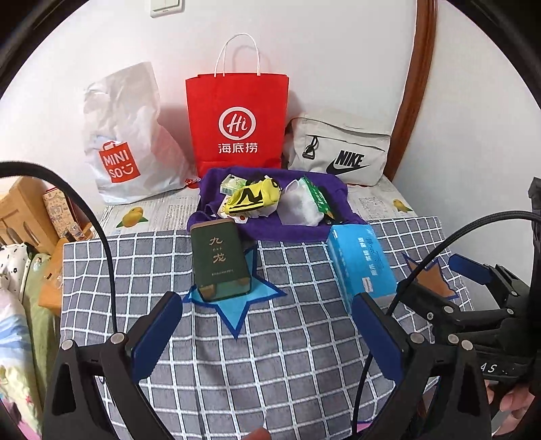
Input: Tell me whether the blue tissue pack seen at column 361, row 264 is closer to the camera than the surface at column 140, row 223. Answer yes or no.
Output: Yes
Input: Depth of the dark green tin seen at column 219, row 261 from the viewer? (Unit: inches) Answer in a sentence.
Output: The dark green tin seen at column 219, row 261 sits about 11.7 in away.
Input: I'd like to know which is nearer the camera: the surface at column 281, row 398 or the surface at column 297, row 87. Tell me briefly.
Output: The surface at column 281, row 398, it seems.
Input: whats closer to the camera the surface at column 175, row 280 or the checked cloth seen at column 270, row 338
Answer in a sentence.
Output: The checked cloth seen at column 270, row 338 is closer to the camera.
Input: What's the camera depth reading for the surface at column 307, row 293? (Unit: inches) Tell me briefly.
Output: 13.5 in, roughly.
Input: Range to the surface at column 304, row 181? (Unit: inches) Tell me briefly.
Output: Looks like 19.0 in.
Input: please estimate depth for the surface at column 192, row 372
(Unit: inches) Tell me briefly.
Output: 9.2 in from the camera.
